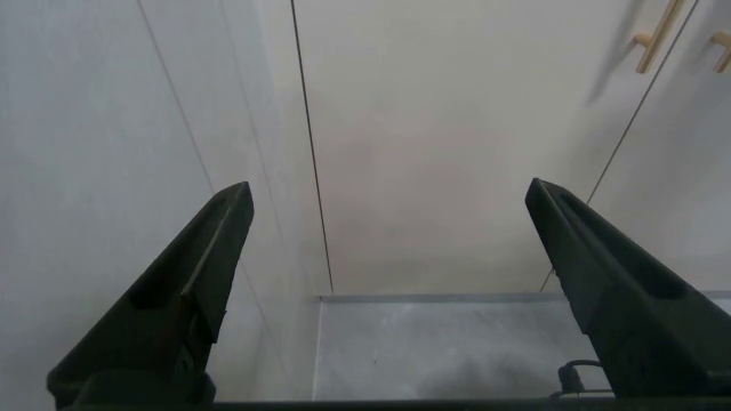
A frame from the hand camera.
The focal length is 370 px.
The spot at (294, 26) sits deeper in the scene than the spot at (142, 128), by 21cm.
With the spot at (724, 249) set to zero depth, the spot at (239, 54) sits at -31cm.
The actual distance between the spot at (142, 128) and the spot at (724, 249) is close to 85cm.
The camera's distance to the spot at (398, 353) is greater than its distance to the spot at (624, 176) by 20cm.
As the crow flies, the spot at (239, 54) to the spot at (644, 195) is 58cm.
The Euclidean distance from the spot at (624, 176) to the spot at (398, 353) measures 49cm.
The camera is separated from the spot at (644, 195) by 55cm.
